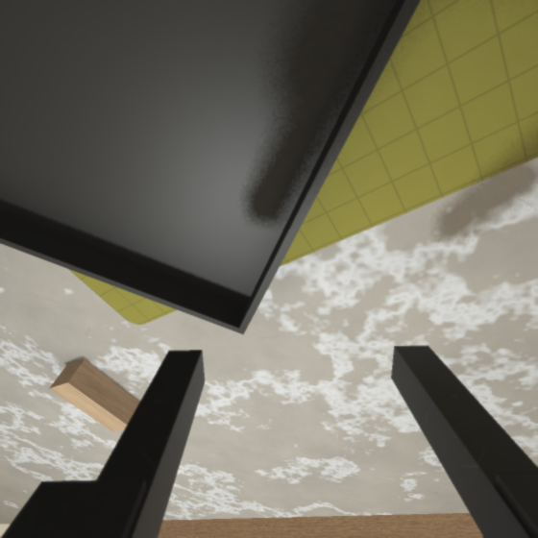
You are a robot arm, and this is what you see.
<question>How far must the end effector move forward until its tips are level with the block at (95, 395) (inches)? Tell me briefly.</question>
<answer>The approach-axis offset between the TCP and the block at (95, 395) is 5.1 in.</answer>
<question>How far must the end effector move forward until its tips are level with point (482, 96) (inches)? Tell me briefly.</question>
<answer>The approach-axis offset between the TCP and point (482, 96) is 1.0 in.</answer>
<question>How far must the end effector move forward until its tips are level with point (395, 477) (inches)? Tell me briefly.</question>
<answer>The approach-axis offset between the TCP and point (395, 477) is 5.8 in.</answer>
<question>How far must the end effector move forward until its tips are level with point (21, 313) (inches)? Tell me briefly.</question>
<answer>The approach-axis offset between the TCP and point (21, 313) is 5.0 in.</answer>
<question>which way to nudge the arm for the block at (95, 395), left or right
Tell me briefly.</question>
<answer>Relative to the gripper, the block at (95, 395) is on the left.</answer>
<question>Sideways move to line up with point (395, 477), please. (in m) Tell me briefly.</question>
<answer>The arm's lateral step to align the jaws with point (395, 477) is 0.119 m right.</answer>
